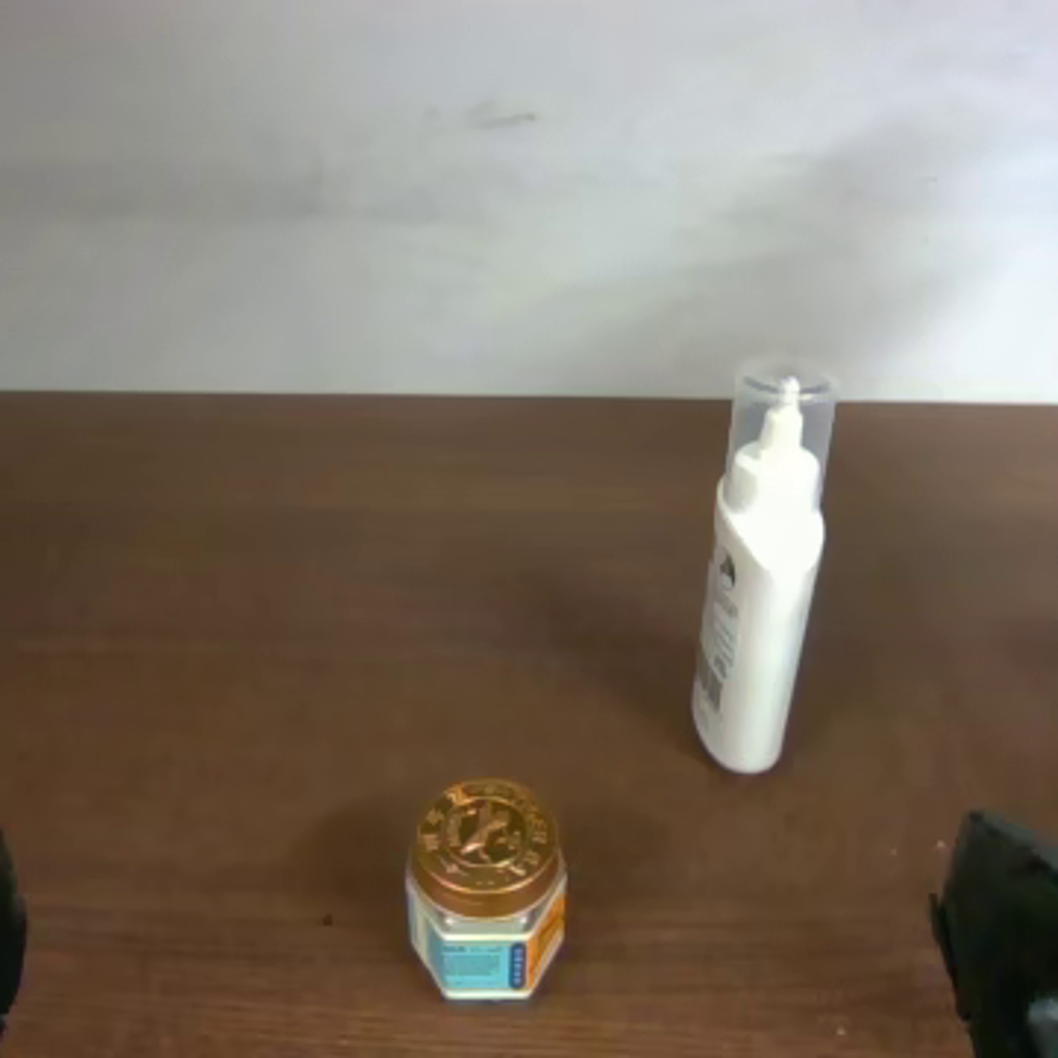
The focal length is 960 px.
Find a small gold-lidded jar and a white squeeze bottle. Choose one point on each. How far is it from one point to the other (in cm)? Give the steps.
Small gold-lidded jar: at (489, 880), depth ≈ 24.8 cm
White squeeze bottle: at (765, 601), depth ≈ 30.1 cm
Offset in the image plane ≈ 11.1 cm
Depth offset = 30.1 - 24.8 = 5.3 cm
Distance = √(offset in the image plane² + depth offset²) = √(11.1² + 5.3²) = 12.3 cm
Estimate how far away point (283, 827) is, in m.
0.323
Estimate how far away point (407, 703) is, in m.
0.376
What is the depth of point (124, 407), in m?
0.630
